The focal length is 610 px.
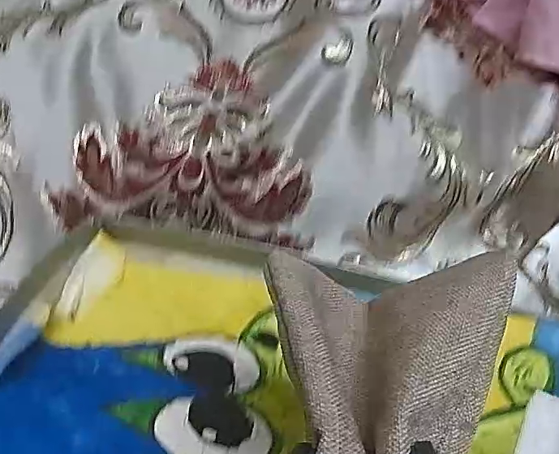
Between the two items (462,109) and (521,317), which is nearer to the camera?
(521,317)

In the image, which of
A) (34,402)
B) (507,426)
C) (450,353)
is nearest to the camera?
(450,353)

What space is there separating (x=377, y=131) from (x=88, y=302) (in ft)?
0.68

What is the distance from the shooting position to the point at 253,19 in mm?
412

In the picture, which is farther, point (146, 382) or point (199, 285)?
point (199, 285)

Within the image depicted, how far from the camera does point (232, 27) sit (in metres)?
0.41

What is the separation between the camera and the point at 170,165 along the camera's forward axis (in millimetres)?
371

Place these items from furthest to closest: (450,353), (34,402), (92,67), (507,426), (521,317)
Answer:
1. (92,67)
2. (521,317)
3. (507,426)
4. (34,402)
5. (450,353)

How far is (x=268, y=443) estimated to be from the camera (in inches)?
10.36

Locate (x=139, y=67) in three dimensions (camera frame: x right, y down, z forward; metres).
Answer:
(-0.092, -0.105, 0.381)

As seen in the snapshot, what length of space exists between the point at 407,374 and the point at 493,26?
0.56m

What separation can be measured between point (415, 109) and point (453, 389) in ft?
0.92

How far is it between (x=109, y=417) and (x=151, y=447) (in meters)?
0.03

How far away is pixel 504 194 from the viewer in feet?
1.34

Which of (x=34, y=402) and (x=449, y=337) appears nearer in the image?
(x=449, y=337)

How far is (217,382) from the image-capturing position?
293 mm

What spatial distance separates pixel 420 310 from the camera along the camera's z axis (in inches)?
6.85

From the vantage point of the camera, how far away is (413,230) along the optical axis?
0.39m

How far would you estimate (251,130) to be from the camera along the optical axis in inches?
14.83

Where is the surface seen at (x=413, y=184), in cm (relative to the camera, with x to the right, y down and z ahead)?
(8.6, -2.8, 38.7)

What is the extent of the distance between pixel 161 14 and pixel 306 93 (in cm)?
11.9

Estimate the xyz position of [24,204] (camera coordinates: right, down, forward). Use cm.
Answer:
(-15.2, -1.7, 34.1)

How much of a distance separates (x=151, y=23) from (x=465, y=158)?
23.2 cm
